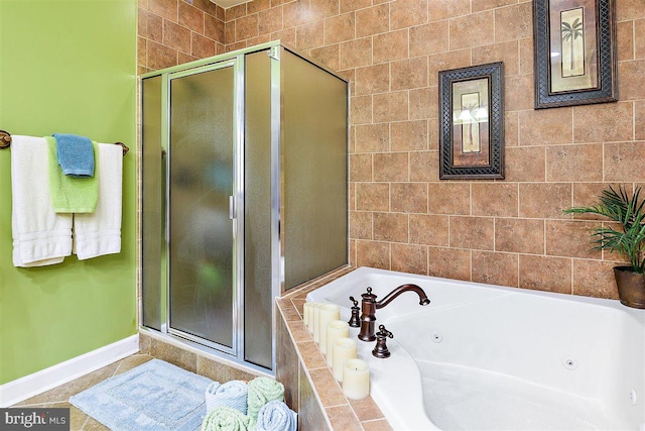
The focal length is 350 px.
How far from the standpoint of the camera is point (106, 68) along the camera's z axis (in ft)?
7.73

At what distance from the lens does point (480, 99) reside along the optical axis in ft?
7.00

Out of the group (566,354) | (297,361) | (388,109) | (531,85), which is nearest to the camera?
(297,361)

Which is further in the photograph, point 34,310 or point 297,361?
point 34,310

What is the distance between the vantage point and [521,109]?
2.04 metres

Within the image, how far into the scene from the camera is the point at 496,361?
1.84 metres

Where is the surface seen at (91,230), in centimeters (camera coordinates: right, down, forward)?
(-146, 10, 222)

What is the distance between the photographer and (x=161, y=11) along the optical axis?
2.66 meters

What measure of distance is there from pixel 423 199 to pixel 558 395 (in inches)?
49.4

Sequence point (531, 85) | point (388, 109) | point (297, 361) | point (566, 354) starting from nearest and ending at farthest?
1. point (297, 361)
2. point (566, 354)
3. point (531, 85)
4. point (388, 109)

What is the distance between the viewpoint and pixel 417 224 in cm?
237

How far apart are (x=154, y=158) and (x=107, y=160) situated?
11.8 inches

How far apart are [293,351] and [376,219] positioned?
4.15 feet

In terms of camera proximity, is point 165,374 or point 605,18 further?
point 165,374

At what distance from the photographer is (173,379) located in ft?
7.10

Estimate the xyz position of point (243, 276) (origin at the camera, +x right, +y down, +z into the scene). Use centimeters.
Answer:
(-46, 35, 205)

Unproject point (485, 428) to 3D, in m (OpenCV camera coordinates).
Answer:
(0.67, 0.88, 1.45)

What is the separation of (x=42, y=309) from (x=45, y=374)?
386mm

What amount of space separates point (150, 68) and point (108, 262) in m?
1.45

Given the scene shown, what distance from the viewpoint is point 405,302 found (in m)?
2.09

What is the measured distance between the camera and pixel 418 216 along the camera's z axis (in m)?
2.36

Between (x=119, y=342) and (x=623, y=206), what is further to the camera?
(x=119, y=342)

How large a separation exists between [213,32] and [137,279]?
7.16 feet
